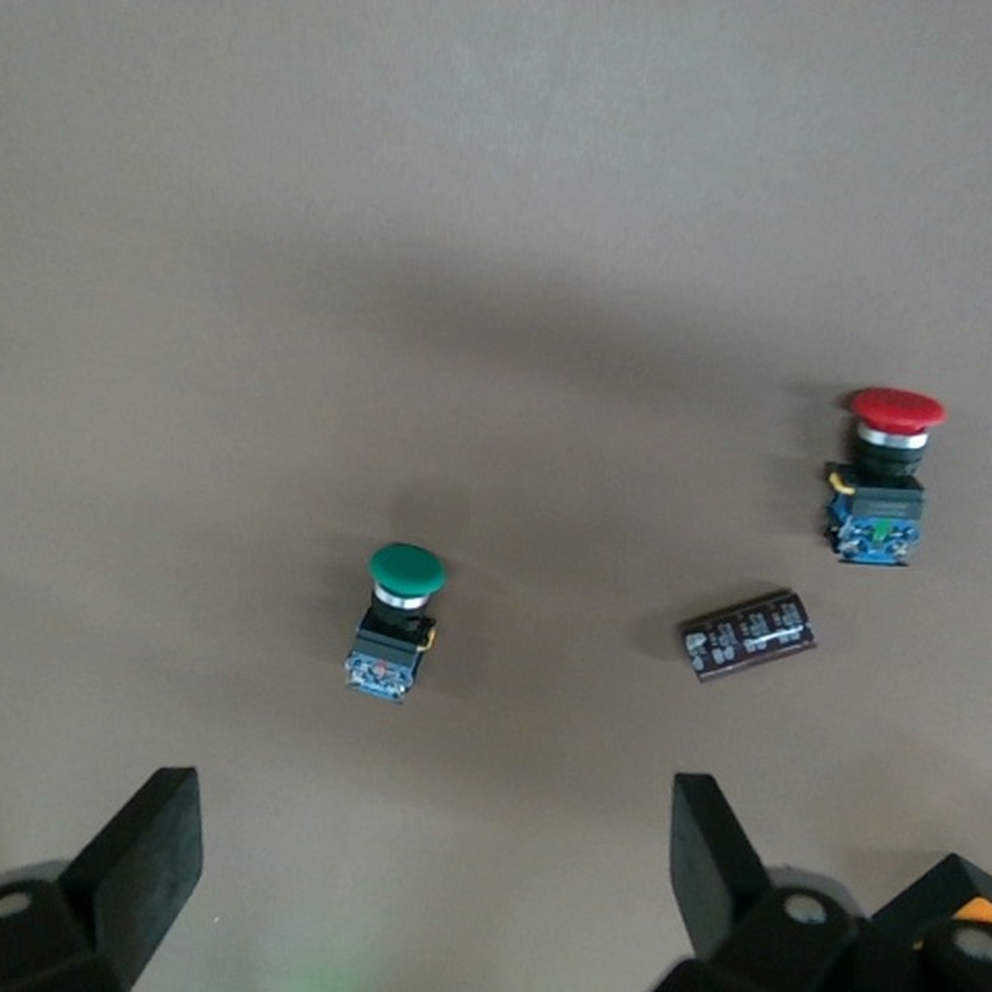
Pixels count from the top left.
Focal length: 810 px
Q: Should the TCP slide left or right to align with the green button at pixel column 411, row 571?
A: left
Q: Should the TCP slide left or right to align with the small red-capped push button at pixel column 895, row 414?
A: right
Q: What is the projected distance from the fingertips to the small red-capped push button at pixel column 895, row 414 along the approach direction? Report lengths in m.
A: roughly 0.195 metres
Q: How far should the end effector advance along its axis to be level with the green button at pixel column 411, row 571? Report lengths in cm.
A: roughly 23.9 centimetres
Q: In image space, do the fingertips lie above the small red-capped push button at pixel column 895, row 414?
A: no
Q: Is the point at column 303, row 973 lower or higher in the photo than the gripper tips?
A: lower
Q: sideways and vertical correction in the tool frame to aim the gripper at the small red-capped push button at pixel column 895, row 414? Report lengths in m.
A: 0.188 metres to the right / 0.076 metres up
